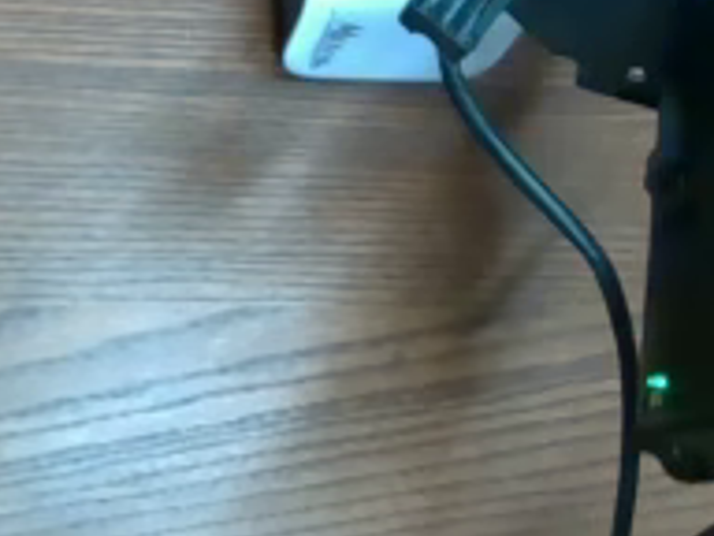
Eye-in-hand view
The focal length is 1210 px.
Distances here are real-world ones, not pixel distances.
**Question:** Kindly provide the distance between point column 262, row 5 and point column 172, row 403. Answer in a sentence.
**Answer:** I'd say 163 mm.

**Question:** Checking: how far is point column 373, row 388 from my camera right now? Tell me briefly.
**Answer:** Around 468 mm.

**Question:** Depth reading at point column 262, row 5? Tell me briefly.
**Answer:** Estimated at 486 mm.

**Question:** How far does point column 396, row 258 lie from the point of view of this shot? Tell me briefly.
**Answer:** Roughly 483 mm from the viewpoint.

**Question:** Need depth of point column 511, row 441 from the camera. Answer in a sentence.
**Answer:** I'd say 482 mm.

